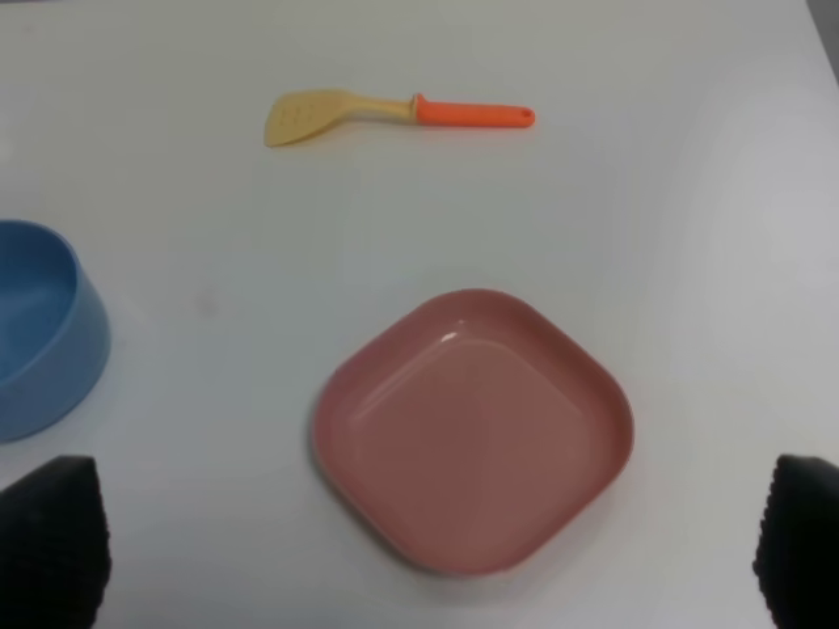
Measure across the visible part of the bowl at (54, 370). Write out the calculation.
Physical size ≈ 10.0 cm
Opposite edges: (55, 233), (55, 422)
Apparent size = 422 - 233 = 189 px
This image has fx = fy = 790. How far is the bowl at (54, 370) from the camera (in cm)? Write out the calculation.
Distance from the camera = focal length × physical size / apparent size = 790 × 10.0 / 189 = 41.8 cm
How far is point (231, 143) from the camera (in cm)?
53.1
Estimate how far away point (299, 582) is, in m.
0.363
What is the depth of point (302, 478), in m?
0.392
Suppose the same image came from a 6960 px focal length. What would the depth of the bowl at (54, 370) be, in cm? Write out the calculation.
Distance from the camera = focal length × physical size / apparent size = 6960 × 10.0 / 189 = 368.3 cm
